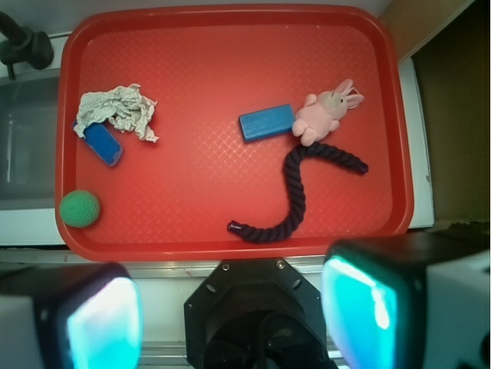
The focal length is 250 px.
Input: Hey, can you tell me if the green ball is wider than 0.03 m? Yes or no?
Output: yes
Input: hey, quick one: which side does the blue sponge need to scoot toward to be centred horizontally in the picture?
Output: right
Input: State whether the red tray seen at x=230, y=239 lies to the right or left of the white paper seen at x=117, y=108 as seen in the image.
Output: right
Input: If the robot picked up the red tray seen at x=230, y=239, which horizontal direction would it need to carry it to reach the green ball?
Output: left
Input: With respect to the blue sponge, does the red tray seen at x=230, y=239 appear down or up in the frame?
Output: down
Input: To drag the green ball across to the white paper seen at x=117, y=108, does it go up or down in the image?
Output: up
